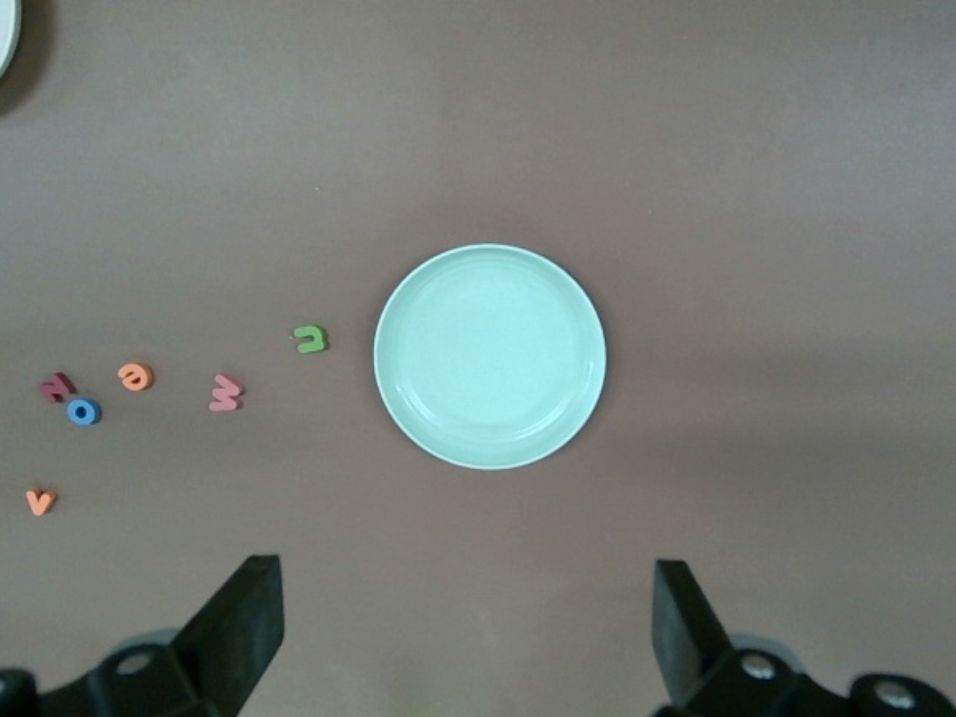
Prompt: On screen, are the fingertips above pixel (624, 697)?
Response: yes

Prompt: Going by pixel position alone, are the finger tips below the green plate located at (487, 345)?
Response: yes

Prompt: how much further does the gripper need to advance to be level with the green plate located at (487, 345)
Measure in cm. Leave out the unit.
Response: 39.8

